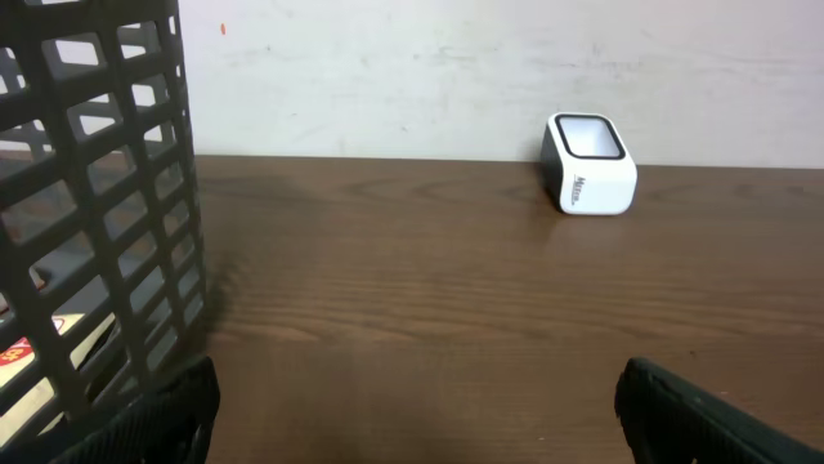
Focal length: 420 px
Estimate the distance between the fingertips and the dark grey plastic basket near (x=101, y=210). In inches, please.

Straight-line range from the fingertips to the dark grey plastic basket: 6 inches.

